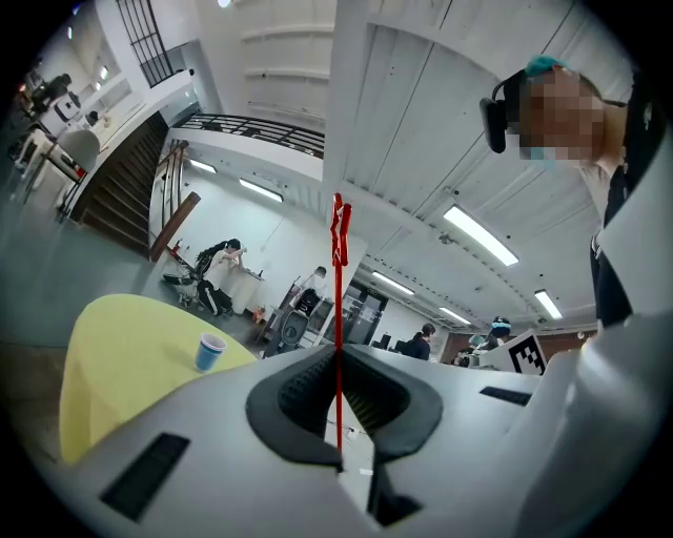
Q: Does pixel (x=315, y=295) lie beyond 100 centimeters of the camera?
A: yep
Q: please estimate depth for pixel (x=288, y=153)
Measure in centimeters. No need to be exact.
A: 219 centimeters or so.
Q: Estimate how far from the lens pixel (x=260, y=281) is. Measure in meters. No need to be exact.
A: Its depth is about 2.49 meters.
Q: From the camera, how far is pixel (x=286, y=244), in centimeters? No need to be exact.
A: About 310 centimeters.
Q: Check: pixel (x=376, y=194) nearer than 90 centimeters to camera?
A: nope
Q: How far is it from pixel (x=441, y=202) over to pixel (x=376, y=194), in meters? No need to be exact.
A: Straight line: 0.88 meters.
